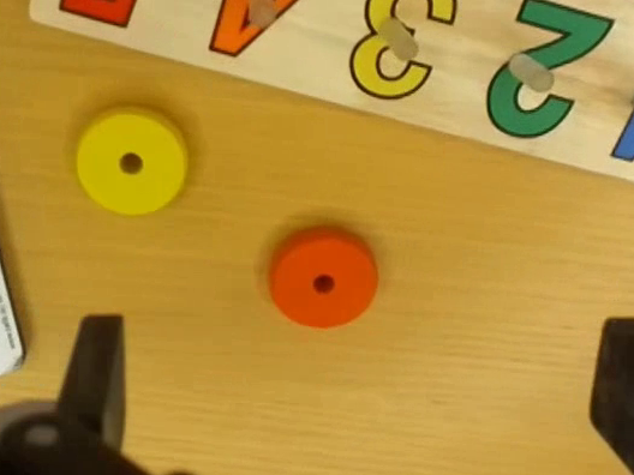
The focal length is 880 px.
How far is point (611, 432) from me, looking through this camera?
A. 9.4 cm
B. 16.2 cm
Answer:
B. 16.2 cm
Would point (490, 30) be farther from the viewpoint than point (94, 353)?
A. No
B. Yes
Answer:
B. Yes
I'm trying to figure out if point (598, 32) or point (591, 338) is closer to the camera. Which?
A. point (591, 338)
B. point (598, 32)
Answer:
B. point (598, 32)
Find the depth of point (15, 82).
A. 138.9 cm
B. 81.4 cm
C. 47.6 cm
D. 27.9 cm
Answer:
D. 27.9 cm
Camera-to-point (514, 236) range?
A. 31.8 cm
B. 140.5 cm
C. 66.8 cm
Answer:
A. 31.8 cm
